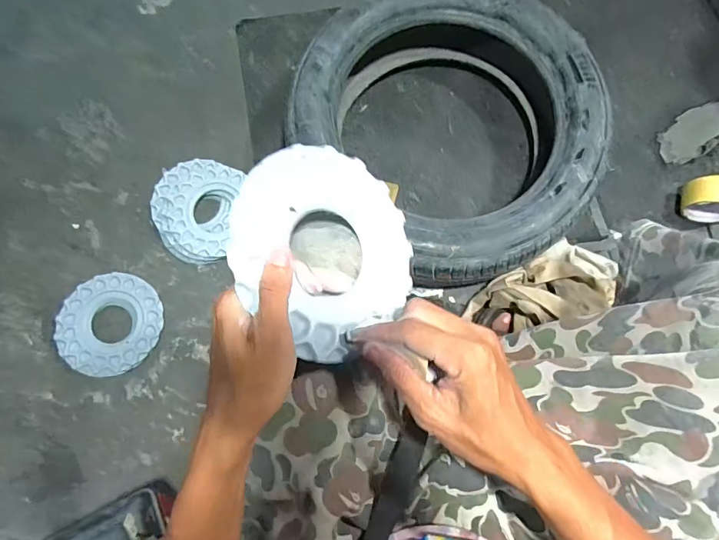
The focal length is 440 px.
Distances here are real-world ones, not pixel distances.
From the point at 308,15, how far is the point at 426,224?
564mm

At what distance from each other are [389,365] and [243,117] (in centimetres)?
70.0

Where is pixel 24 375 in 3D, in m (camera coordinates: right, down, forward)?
(-0.586, 0.183, 0.767)

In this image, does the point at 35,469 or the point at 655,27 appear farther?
the point at 655,27

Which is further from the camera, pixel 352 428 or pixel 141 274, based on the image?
pixel 141 274

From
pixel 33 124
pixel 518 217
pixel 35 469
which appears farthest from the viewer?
pixel 33 124

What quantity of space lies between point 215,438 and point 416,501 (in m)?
0.205

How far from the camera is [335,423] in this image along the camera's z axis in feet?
1.154

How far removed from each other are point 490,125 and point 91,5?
2.848 ft

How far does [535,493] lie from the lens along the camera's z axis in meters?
0.289

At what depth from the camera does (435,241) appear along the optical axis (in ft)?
2.090

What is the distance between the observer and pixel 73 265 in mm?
803

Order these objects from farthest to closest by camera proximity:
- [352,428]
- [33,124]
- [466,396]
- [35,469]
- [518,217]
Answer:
[33,124]
[35,469]
[518,217]
[352,428]
[466,396]

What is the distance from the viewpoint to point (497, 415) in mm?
287

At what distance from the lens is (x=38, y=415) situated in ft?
2.474

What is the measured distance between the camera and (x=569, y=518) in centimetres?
28.5

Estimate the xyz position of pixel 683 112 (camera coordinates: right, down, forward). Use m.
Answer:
(0.638, -0.309, 0.864)

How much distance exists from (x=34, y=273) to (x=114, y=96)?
1.215 feet

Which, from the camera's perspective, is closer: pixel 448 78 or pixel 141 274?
pixel 141 274

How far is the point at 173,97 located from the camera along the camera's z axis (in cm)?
85.7

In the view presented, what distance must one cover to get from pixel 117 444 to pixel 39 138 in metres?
0.599

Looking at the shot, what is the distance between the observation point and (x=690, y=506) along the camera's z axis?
320 millimetres

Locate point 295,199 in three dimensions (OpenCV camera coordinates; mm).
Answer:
(-50, -54, 339)
